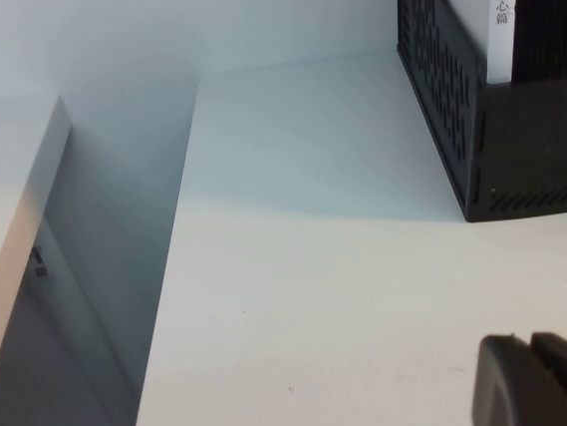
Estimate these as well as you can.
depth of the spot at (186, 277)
About 0.352 meters.
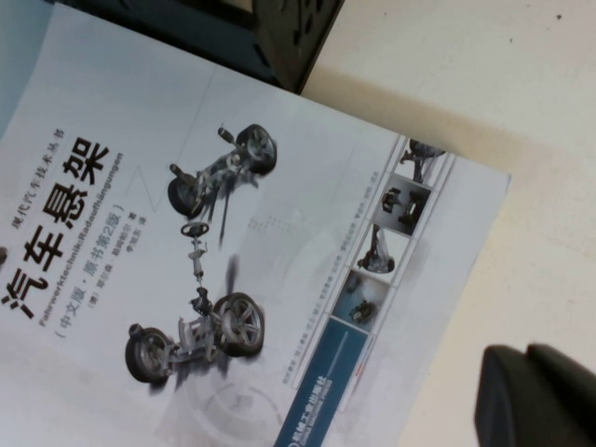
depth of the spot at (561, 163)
About 0.295 meters.
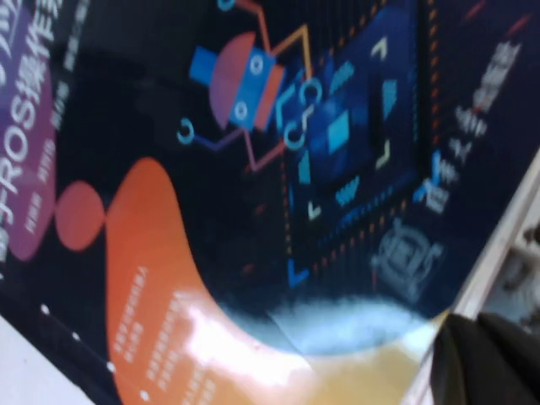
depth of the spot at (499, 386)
About 0.083 meters.
